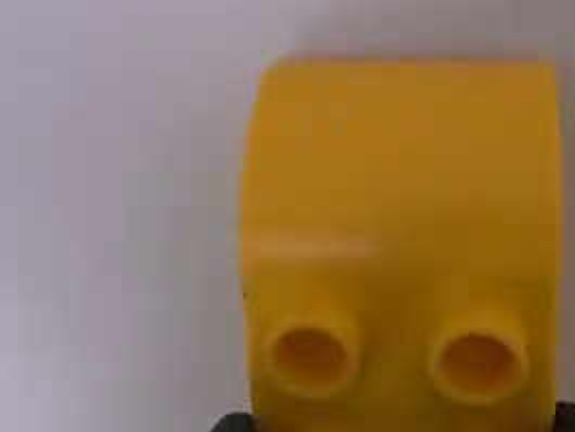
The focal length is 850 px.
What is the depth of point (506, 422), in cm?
8.5
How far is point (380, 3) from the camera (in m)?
0.094
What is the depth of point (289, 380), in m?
0.082
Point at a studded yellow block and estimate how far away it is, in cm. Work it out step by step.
Location: (402, 196)
Endpoints: (246, 309), (556, 309)
Apparent span = 556 - 246 = 310 px
Physical span ≈ 3.0 cm
Distance from the camera = focal length · physical span / apparent span = 850 · 3.0 / 310 = 8.2 cm
